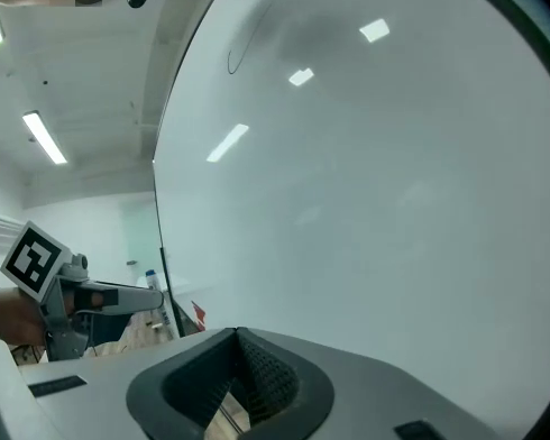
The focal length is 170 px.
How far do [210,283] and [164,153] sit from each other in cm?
60.1

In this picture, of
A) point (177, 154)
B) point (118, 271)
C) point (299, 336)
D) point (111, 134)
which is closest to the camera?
point (299, 336)

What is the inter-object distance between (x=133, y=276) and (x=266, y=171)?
140.06 inches

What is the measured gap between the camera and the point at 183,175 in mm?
413

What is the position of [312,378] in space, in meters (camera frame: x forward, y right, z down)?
(0.047, 0.016, 0.057)

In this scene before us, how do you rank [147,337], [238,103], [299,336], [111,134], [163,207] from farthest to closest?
[111,134] → [147,337] → [163,207] → [238,103] → [299,336]

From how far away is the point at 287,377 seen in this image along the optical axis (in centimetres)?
5.3

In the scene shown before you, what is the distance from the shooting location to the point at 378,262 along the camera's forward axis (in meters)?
0.111

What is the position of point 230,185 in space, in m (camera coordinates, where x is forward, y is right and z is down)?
(0.241, -0.063, -0.051)

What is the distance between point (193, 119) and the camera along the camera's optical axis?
33.8cm

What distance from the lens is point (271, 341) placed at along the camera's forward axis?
0.250ft

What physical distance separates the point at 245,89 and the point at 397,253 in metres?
0.248

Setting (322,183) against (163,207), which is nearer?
(322,183)

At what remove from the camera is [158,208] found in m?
0.824

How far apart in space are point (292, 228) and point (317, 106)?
0.112m

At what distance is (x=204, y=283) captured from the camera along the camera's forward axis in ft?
1.178

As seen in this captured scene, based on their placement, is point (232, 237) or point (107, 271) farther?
point (107, 271)

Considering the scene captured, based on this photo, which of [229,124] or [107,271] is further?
[107,271]

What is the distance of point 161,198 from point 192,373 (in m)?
0.885

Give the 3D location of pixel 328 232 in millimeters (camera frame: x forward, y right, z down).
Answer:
(139, 44, 10)

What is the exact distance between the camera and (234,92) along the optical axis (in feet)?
0.718

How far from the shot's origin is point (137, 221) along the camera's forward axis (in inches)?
101.40

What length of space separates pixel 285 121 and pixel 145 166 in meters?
3.845
